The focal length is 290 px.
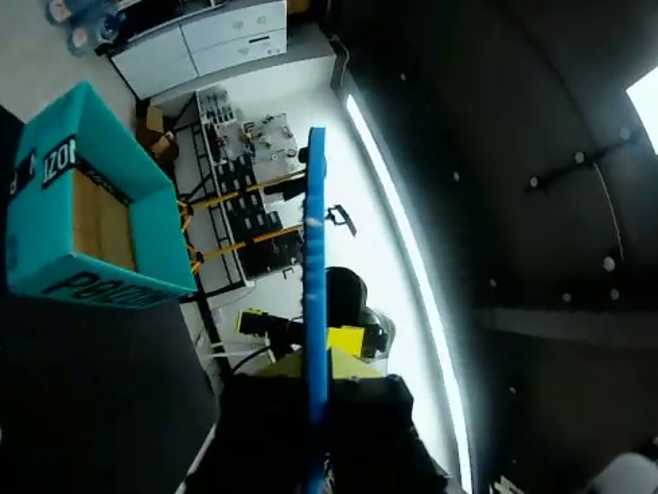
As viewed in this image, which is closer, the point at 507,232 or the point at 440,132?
the point at 507,232

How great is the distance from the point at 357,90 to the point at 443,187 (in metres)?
1.60

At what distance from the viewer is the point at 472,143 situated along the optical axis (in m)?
2.63

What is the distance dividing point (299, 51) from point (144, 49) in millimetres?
1834

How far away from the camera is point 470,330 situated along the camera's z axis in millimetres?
3113

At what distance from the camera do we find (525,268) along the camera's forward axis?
243.6cm

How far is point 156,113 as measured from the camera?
2273 millimetres

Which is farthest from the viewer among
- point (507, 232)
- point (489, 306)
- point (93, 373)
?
point (489, 306)

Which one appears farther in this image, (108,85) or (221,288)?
(221,288)

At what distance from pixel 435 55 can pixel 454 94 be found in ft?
1.70

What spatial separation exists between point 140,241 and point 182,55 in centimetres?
253.6

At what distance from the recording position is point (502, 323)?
2601mm

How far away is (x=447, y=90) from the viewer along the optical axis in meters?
2.63

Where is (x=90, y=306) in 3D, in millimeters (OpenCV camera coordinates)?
(-418, 105, 361)

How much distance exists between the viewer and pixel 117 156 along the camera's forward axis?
1.427 feet

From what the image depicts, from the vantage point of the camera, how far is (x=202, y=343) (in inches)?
105.79

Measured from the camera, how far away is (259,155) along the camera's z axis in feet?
10.36

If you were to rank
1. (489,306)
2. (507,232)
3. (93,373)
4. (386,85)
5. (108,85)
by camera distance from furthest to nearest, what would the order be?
(386,85)
(489,306)
(507,232)
(108,85)
(93,373)

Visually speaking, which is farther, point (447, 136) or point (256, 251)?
point (447, 136)

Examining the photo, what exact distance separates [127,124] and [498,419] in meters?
5.70

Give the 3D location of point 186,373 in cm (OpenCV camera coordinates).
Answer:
(-39.3, 35.4, 66.2)

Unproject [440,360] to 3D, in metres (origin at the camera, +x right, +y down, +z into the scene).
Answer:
(1.307, 1.301, 2.927)

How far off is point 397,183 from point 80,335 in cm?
300.3
